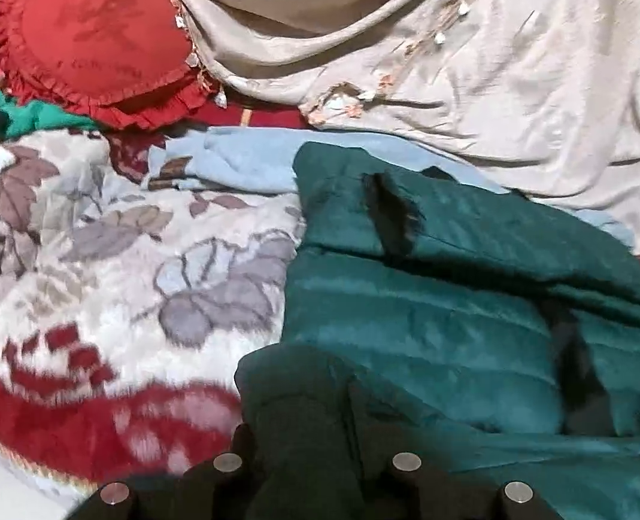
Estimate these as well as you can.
**quick q: the light blue garment at (246,160) under 75cm from the cam?**
yep

**Need to know the nearer one: the spot at pixel (234,240) or the red frilled cushion at (96,35). Reply in plain English.**
It looks like the spot at pixel (234,240) is nearer.

**Depth estimate for the beige draped cloth at (437,35), please. No need to be exact. Reply in plain English.**
Somewhere near 53cm.

**How far from the camera would you say the spot at pixel (194,452) is? No need to be exact. Reply in plain English.**
About 19cm from the camera.

**Tell me if the spot at pixel (291,76) is nearer to the camera than 32cm.**
nope

**At what distance from the camera does the spot at pixel (73,438) appear? No need to be exact. Reply in plain English.**
It's 18cm away.

